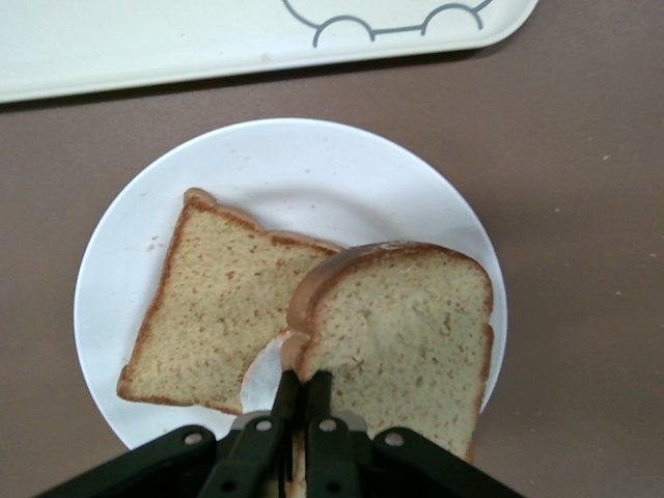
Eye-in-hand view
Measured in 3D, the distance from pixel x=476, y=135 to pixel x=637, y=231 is 11.6 centimetres.
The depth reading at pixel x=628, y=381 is 26.0 centimetres.
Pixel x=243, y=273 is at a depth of 20.0 centimetres.
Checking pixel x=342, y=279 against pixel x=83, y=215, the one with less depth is pixel x=342, y=279.
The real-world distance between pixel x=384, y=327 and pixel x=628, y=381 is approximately 20.6 centimetres.
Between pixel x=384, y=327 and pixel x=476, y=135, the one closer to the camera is pixel x=384, y=327.
